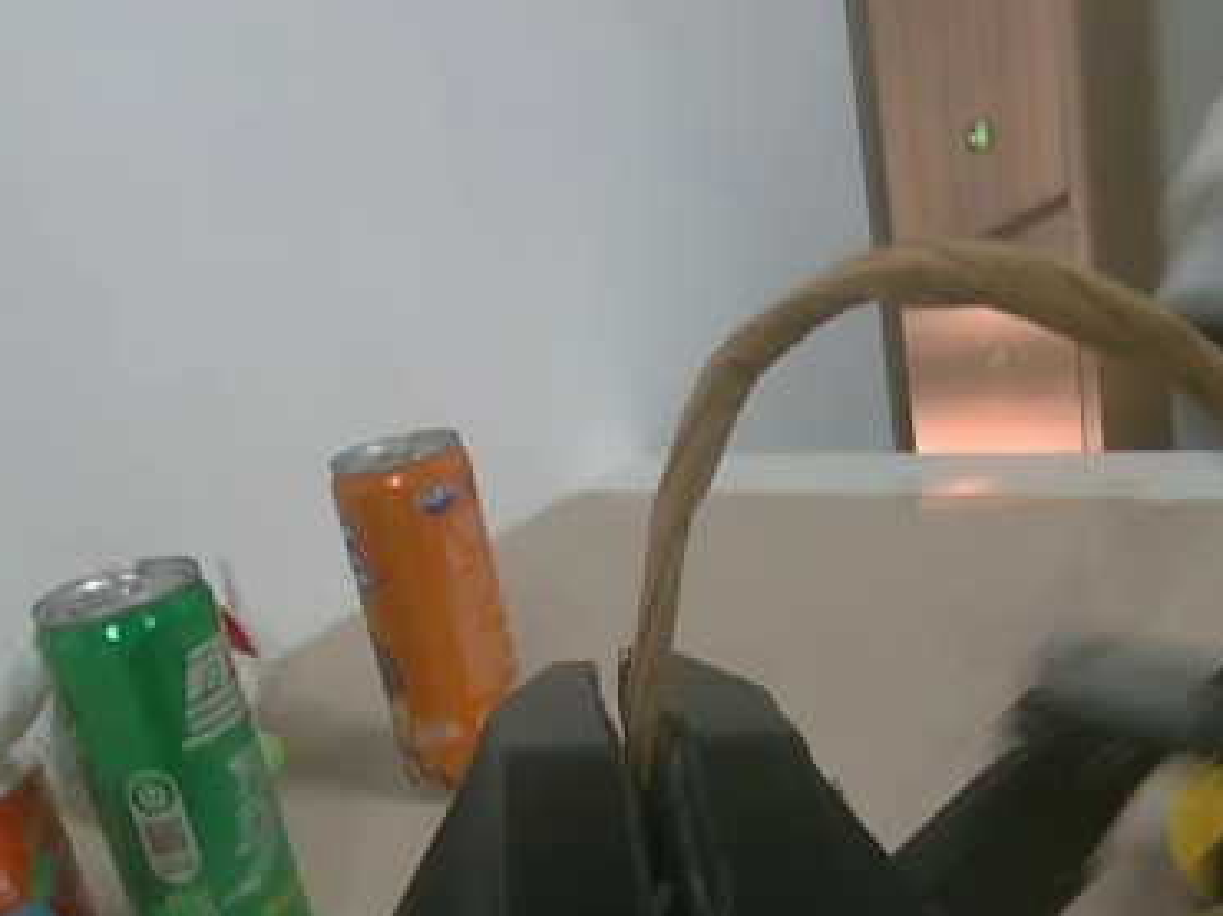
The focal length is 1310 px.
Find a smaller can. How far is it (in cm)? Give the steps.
Position in the image: (408, 491)
Edges: (369, 624), (498, 592)
Apparent size = sqrt((498 - 369)^2 + (624 - 592)^2) = 133 px
Physical size ≈ 5.2 cm
Depth = focal length * physical size / apparent size = 1310 * 5.2 / 133 = 51.2 cm
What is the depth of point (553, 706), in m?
0.083
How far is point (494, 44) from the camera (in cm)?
83.0
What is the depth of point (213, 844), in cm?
40.8
